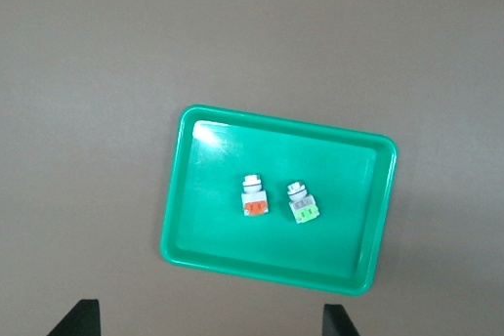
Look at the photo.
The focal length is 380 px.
The real-world width of the green tray at 344,166 is close to 33.7 cm.
The distance between the camera and the green tray at 344,166 comes out to 60.1 cm.
